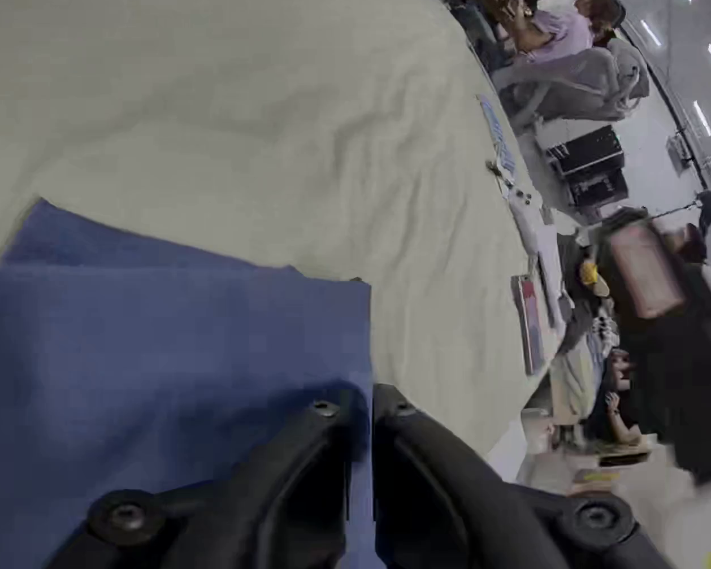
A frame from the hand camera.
Prompt: Is the spot at (x=436, y=351) located more distant from the camera compared to the spot at (x=232, y=226)? Return JSON.
Response: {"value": true}

Prompt: Is the spot at (x=528, y=389) set back farther from the camera than the spot at (x=338, y=237)? Return JSON.
Response: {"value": true}

Prompt: Please report the distance between the lens and the spot at (x=213, y=258). Give it in inches. A rough figure will do. Return JSON.
Response: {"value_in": 6}

